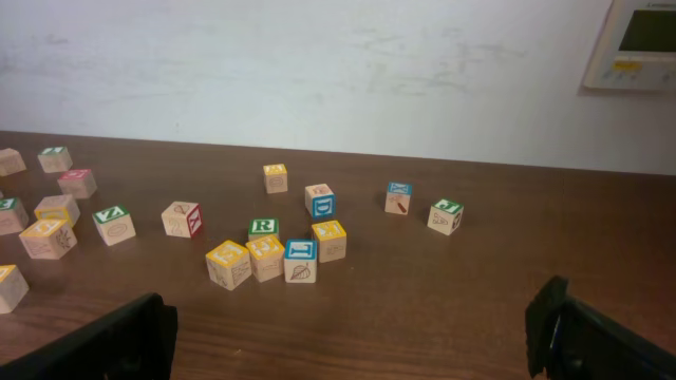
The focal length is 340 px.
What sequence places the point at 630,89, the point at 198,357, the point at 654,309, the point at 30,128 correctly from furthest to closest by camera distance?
the point at 30,128, the point at 630,89, the point at 654,309, the point at 198,357

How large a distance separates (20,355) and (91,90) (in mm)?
519

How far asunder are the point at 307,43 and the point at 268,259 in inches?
14.85

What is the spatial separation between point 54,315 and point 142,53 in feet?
1.497

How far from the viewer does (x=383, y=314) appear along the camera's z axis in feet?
1.023

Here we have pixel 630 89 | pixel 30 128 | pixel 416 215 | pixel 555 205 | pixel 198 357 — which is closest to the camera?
pixel 198 357

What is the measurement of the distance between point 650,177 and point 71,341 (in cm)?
79.7

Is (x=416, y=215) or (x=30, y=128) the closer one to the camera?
(x=416, y=215)

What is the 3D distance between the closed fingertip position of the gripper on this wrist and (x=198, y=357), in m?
0.227

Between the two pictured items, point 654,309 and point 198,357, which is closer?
point 198,357

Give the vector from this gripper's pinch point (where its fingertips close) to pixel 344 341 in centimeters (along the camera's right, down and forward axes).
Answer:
(0.8, 9.3, 19.1)

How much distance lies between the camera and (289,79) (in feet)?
1.921

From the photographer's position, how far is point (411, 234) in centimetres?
42.1

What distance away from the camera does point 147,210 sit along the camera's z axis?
1.479ft

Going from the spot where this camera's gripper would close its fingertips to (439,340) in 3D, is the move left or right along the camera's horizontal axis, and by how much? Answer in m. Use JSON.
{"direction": "right", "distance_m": 0.089}

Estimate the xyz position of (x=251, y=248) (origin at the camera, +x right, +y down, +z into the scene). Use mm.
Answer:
(-82, 59, 339)

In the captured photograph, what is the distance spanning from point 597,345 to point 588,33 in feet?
2.007

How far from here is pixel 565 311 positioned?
0.259ft

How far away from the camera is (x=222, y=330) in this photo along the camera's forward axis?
0.291 m

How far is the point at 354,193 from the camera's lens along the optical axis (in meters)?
0.509

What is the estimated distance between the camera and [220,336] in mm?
287

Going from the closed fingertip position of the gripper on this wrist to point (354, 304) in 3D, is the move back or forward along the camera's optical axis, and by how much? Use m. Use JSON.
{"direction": "forward", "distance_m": 0.226}

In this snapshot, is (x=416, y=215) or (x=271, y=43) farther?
(x=271, y=43)

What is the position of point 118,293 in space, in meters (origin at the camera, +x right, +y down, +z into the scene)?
(-0.206, 0.100, 0.323)

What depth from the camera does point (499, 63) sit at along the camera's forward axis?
544mm

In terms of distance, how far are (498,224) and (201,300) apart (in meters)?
0.368

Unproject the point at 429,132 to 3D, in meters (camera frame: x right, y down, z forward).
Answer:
(0.168, -0.100, 0.609)
